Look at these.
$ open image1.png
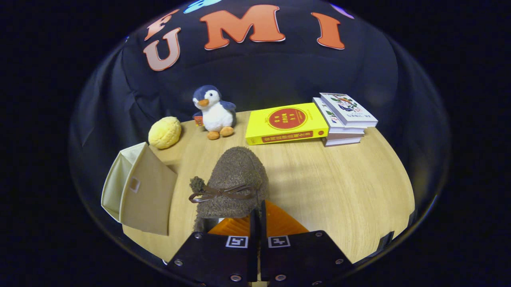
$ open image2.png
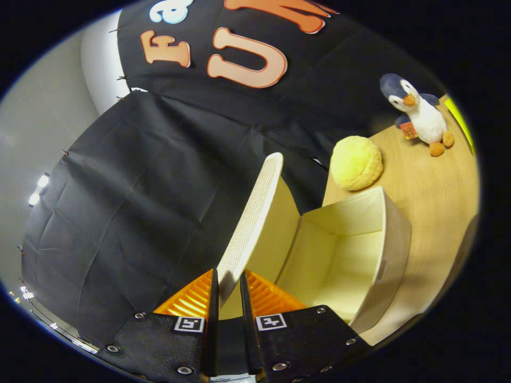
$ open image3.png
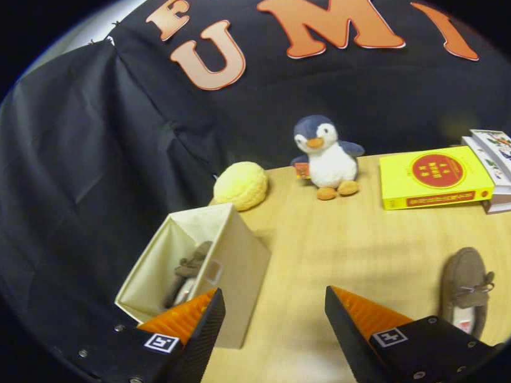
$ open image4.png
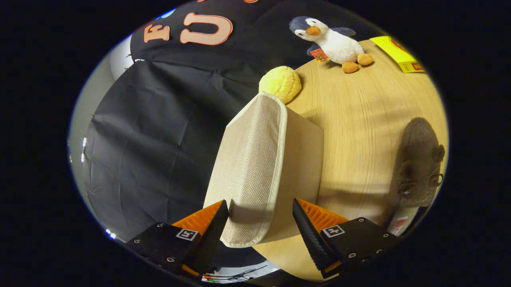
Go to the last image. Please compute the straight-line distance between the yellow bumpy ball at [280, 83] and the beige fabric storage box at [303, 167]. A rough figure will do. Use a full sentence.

distance from the yellow bumpy ball at [280, 83] to the beige fabric storage box at [303, 167] is roughly 33 cm

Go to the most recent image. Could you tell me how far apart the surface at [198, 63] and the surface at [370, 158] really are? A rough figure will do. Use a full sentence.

The real-world distance between the surface at [198, 63] and the surface at [370, 158] is approximately 107 cm.

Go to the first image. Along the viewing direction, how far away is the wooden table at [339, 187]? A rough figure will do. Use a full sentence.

From where the picture was taken, the wooden table at [339, 187] is about 29 cm away.

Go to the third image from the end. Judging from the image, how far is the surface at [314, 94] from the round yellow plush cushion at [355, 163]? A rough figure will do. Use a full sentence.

In the real scene, the surface at [314, 94] and the round yellow plush cushion at [355, 163] are separated by 43 cm, point to point.

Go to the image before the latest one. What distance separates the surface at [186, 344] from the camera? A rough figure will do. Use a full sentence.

As far as I can tell, the surface at [186, 344] is 7 cm from the camera.

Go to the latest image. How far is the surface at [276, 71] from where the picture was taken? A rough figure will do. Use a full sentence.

The distance from the camera to the surface at [276, 71] is 38 cm.

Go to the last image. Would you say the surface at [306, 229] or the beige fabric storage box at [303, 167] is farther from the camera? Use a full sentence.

For the surface at [306, 229] versus the beige fabric storage box at [303, 167], the deeper object is the beige fabric storage box at [303, 167].

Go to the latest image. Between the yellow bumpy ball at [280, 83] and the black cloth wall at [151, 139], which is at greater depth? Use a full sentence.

Measured from the camera, the farther of the yellow bumpy ball at [280, 83] and the black cloth wall at [151, 139] is the black cloth wall.

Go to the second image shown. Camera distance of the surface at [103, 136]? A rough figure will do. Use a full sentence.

Measured from the camera, the surface at [103, 136] is 69 cm away.

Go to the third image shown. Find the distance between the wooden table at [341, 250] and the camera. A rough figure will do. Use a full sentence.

In camera coordinates, the wooden table at [341, 250] has a depth of 36 cm.

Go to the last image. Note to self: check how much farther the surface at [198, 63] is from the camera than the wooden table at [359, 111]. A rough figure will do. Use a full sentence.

The camera's distance to the surface at [198, 63] is greater than its distance to the wooden table at [359, 111] by 47 cm.

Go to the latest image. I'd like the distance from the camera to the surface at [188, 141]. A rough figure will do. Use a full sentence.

Relative to the camera, the surface at [188, 141] sits at a depth of 74 cm.

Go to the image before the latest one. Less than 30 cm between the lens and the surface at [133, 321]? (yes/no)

No

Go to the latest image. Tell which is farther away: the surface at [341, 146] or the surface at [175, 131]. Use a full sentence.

Between the surface at [175, 131] and the surface at [341, 146], the one that lies farther from the camera is the surface at [175, 131].

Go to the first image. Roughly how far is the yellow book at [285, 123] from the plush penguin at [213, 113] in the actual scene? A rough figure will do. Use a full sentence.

The vector from the yellow book at [285, 123] to the plush penguin at [213, 113] has a length of 26 cm.

